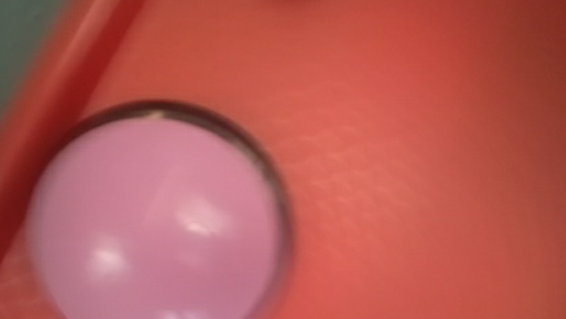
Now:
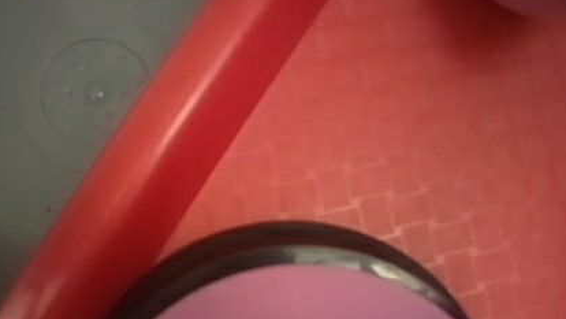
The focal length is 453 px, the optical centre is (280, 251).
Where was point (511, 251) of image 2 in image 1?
[377, 142]
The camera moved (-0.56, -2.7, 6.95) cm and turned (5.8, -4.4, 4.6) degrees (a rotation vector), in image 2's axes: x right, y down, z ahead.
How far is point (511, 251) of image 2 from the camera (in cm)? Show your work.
Match in image 1: (377, 142)
Lens distortion: small
With the camera's turn undone = (377, 142) rotated by (-5.8, 4.4, -4.6) degrees = (404, 179)
Shift in x = 404 - 511 = -107 px
Pixels from centre = 404 - 280 = 124 px
Depth = (focal length * move right - pixels from centre * move ahead) / shift = (453 * (-0.56) - 124 * 6.95) / (-107) = (-253.68 - 861.8) / (-107) = -1115.48 / (-107) = 10.4 cm
